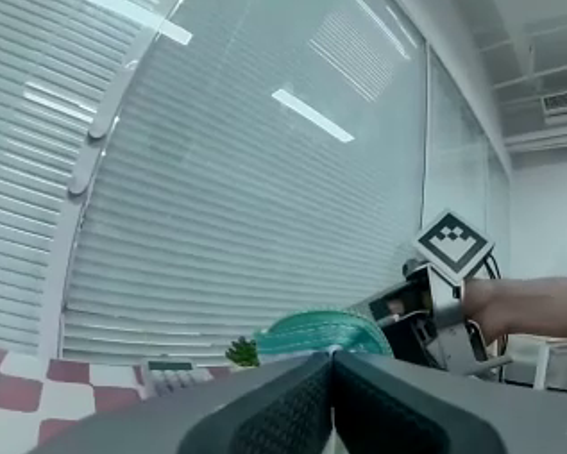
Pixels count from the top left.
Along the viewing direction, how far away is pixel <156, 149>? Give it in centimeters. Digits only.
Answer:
49.5
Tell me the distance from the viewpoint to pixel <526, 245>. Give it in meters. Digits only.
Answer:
2.154
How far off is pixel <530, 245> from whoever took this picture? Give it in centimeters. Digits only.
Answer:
212.4
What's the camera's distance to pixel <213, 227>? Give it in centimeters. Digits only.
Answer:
56.3
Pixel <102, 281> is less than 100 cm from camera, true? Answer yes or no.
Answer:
yes
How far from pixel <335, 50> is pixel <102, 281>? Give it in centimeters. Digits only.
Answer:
88.8
